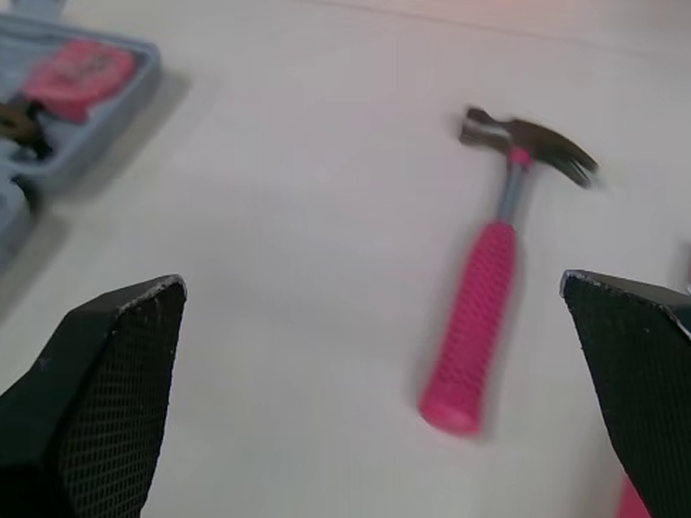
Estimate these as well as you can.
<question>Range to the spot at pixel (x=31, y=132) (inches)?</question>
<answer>Roughly 11.2 in.</answer>
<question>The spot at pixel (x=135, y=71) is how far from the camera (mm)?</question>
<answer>That's 314 mm.</answer>
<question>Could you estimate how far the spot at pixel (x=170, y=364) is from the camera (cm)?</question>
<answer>Roughly 9.4 cm from the viewpoint.</answer>
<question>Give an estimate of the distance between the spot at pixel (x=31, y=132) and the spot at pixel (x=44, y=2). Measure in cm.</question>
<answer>The distance is about 12.0 cm.</answer>
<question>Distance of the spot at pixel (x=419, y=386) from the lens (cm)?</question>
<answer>Close to 22.0 cm.</answer>
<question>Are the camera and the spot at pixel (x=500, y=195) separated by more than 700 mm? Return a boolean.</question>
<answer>false</answer>
